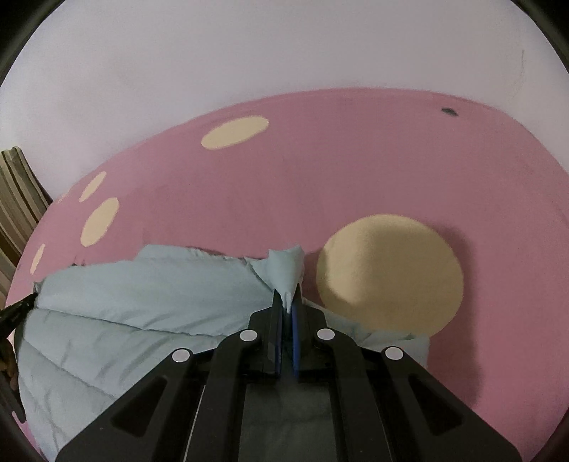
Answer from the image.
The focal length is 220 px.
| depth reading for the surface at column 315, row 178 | 19.6 centimetres |
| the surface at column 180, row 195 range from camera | 22.8 centimetres |
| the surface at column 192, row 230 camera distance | 18.9 centimetres |
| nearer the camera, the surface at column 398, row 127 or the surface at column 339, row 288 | the surface at column 339, row 288 |
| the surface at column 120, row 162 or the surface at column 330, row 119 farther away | the surface at column 120, row 162 |
